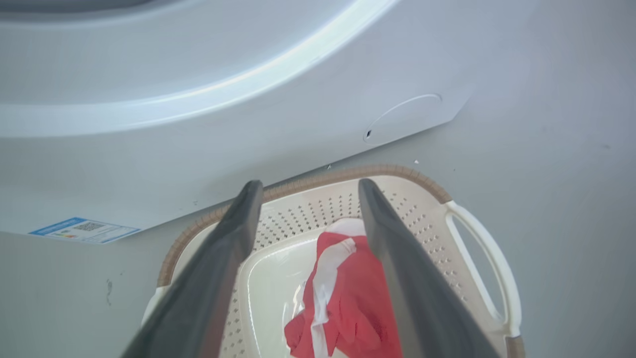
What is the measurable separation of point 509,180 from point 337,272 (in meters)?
0.333

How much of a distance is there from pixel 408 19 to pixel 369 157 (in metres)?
0.256

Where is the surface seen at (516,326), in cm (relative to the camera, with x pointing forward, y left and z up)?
(18.7, -16.1, -12.3)

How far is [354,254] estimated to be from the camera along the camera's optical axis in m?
0.313

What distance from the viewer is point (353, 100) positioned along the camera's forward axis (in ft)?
0.860

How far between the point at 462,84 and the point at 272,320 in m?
0.415

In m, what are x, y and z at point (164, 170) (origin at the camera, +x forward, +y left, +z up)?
(0.260, 0.162, 0.002)

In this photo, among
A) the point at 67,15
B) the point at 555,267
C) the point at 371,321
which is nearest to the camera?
the point at 67,15

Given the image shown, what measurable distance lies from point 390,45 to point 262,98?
119mm

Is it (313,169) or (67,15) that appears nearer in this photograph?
(67,15)

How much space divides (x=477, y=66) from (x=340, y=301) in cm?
30.9

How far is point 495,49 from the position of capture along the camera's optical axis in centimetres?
26.4

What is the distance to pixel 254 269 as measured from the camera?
1.238 feet

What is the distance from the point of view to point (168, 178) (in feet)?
0.908

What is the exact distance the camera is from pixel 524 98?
45.3cm

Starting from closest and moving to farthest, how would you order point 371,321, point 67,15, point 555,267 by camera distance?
point 67,15
point 371,321
point 555,267

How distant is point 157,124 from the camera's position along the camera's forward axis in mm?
200

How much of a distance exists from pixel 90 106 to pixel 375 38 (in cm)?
22.9

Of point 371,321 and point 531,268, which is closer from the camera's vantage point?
point 371,321

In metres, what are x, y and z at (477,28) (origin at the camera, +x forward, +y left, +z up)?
(0.224, -0.152, 0.137)

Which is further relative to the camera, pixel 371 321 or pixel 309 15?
pixel 371 321

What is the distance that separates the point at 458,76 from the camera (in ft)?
0.956

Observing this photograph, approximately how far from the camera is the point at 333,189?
0.276m
